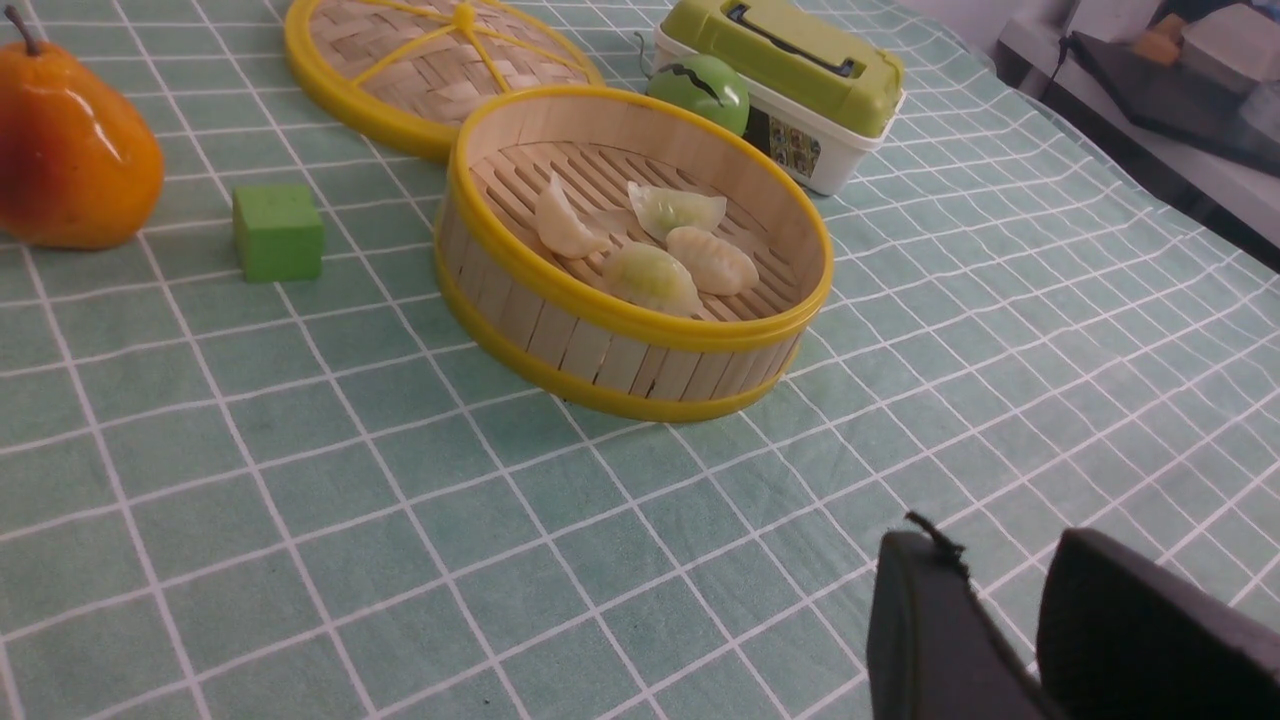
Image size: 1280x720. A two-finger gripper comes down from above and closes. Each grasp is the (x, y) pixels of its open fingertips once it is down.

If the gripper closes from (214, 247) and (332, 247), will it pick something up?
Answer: Yes

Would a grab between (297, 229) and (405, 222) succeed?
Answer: No

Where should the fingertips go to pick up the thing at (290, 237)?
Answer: [[212, 250], [333, 243]]

